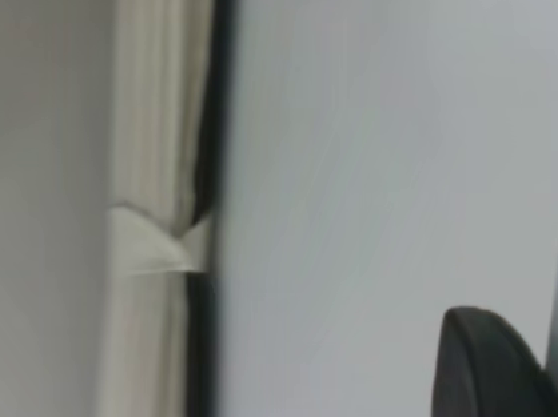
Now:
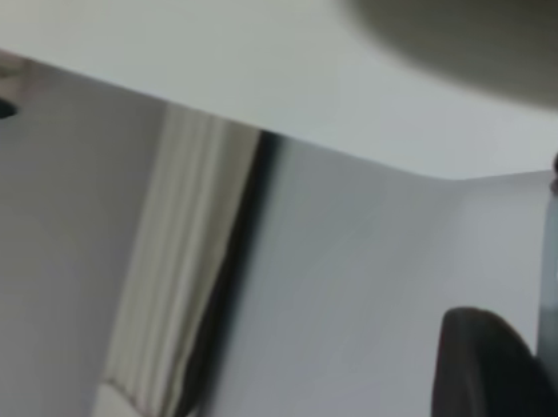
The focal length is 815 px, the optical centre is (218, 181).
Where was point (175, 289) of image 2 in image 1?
[165, 100]
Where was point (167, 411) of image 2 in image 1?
[182, 216]
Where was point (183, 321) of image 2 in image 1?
[179, 129]
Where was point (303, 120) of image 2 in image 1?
out of view
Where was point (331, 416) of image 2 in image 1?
[342, 153]
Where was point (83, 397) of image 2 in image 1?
[97, 234]
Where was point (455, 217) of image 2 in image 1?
out of view
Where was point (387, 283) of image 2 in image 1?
[375, 7]
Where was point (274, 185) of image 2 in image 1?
out of view
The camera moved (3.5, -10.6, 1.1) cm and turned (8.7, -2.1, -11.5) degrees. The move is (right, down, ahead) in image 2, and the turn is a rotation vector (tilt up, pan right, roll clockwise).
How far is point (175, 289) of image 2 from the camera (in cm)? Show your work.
In image 1: (165, 100)
Lens distortion: small
Corrected for the turn = (165, 100) rotated by (-8.7, 2.1, 11.5) degrees = (200, 217)
Parallax in y = 217 - 289 = -72 px
Pixels from centre = 217 - 181 = 36 px
Depth = (focal length · move down - pixels from centre · move ahead) / parallax = (815 · (-10.6) - 36 · 1.1) / (-72) = (-8639 - 39.6) / (-72) = -8678.6 / (-72) = 120.5 cm
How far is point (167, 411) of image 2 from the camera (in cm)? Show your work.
In image 1: (182, 216)
Lens distortion: small
Corrected for the turn = (182, 216) rotated by (-8.7, 2.1, 11.5) degrees = (192, 336)
Parallax in y = 336 - 411 = -75 px
Pixels from centre = 336 - 181 = 155 px
Depth = (focal length · move down - pixels from centre · move ahead) / parallax = (815 · (-10.6) - 155 · 1.1) / (-75) = (-8639 - 170.5) / (-75) = -8809.5 / (-75) = 117.5 cm
